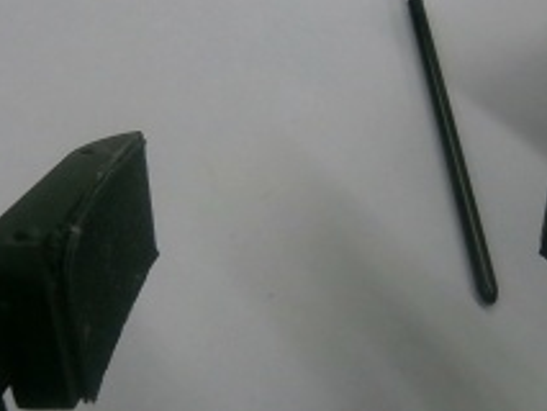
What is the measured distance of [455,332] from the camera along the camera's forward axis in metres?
0.148

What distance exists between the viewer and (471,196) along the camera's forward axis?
0.540ft

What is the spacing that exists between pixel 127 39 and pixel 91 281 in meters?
0.155

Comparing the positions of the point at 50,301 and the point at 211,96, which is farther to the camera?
the point at 211,96

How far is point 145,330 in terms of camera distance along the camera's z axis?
15.9 cm

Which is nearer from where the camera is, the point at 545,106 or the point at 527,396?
the point at 527,396

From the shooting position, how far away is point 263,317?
0.157 meters

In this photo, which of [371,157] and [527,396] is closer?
[527,396]

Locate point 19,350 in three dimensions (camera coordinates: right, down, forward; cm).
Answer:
(-3.2, 1.9, 7.5)

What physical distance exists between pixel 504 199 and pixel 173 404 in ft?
0.363

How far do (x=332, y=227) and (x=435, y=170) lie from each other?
0.123ft

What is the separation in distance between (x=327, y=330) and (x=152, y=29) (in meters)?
0.132

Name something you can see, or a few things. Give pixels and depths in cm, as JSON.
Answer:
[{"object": "brush", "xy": [440, 106], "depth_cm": 18.1}]

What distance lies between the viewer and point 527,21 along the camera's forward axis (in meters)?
0.196

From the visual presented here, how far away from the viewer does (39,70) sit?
210mm

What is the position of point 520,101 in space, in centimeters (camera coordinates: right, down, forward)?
(8.3, -3.5, 18.0)

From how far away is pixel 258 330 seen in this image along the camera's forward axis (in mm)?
155

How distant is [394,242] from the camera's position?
0.162 m
